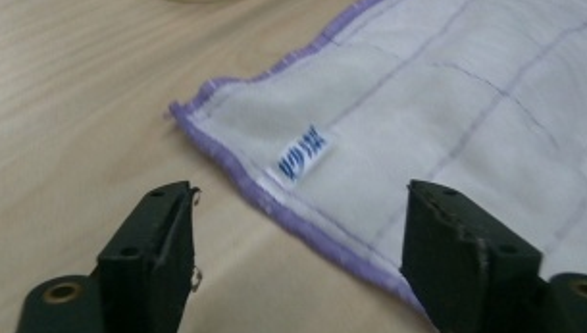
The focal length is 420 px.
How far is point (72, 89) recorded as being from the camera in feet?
0.545

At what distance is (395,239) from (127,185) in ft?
0.315

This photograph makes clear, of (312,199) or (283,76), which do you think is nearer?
(312,199)

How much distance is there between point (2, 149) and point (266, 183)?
98mm

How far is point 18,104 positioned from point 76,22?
5.3 centimetres

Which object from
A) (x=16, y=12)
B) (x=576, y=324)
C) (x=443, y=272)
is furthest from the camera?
(x=16, y=12)

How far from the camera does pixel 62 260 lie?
0.416 feet

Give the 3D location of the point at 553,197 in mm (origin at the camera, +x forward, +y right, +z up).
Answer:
(166, 100, -12)

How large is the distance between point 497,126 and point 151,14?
0.165 meters

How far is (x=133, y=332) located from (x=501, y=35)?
0.223m

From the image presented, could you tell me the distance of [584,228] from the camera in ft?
0.524

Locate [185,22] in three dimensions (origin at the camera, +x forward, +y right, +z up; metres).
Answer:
(0.197, -0.051, 0.068)

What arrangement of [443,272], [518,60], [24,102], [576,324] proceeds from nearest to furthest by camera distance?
[576,324], [443,272], [24,102], [518,60]

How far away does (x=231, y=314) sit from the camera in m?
0.125

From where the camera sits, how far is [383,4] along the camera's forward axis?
0.731ft

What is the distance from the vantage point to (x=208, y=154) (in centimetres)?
15.6

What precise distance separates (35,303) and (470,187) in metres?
0.149

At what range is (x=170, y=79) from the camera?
0.175 metres

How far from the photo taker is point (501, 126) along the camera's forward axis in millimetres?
184

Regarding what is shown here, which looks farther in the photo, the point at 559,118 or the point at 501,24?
the point at 501,24

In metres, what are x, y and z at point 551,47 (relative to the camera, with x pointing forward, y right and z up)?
(0.219, 0.129, 0.060)

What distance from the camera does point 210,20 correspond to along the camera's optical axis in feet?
0.656

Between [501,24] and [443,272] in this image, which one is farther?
[501,24]
